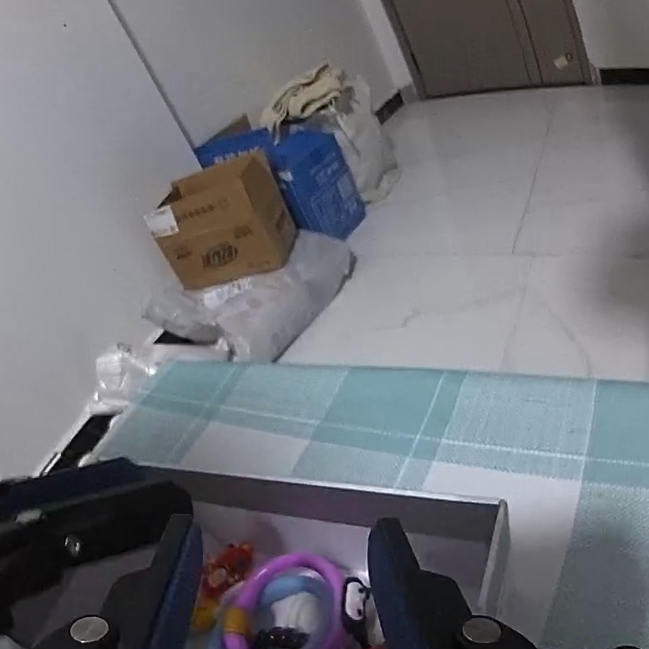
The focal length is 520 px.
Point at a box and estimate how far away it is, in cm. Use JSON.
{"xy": [222, 223], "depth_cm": 104.1}
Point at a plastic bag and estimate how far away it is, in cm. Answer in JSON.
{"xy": [260, 313], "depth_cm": 103.4}
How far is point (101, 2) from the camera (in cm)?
92.1
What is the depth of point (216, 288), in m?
1.133
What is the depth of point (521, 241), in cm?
104.7
